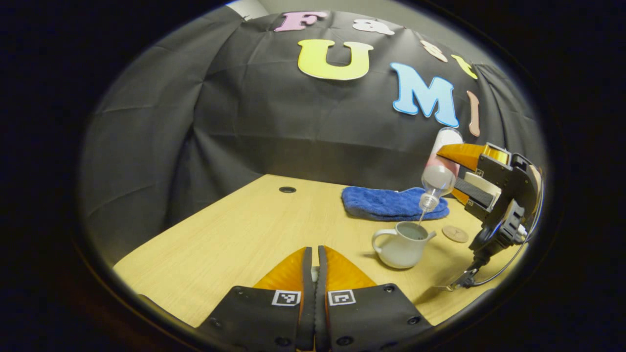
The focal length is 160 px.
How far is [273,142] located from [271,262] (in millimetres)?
523

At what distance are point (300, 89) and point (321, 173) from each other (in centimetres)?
41.1

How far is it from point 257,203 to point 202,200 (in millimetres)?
515

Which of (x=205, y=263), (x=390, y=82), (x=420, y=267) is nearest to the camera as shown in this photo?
(x=205, y=263)

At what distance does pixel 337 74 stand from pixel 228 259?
731mm

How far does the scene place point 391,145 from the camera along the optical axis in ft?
1.861

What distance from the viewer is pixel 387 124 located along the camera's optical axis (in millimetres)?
547

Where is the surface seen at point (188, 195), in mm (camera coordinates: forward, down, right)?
(632, 87, -659)

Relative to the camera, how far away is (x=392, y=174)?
60.6cm

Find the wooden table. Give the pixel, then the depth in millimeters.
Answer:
(234, 234), 239 millimeters

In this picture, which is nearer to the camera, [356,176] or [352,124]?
[352,124]

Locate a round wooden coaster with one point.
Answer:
(455, 233)

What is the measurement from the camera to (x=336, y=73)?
1.616ft

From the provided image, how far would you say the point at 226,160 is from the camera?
620mm

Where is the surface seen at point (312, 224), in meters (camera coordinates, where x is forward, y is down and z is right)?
(0.323, 0.105, -0.002)

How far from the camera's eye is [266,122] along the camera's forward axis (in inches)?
22.45

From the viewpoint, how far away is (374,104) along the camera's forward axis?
531 millimetres

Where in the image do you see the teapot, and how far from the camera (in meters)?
[401,244], 0.188 meters

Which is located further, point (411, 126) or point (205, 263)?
point (411, 126)

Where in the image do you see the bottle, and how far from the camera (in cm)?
(438,171), 18.3 cm

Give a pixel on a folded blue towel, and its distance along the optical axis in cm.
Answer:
(391,203), 39.7 cm

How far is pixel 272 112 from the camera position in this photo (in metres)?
0.557
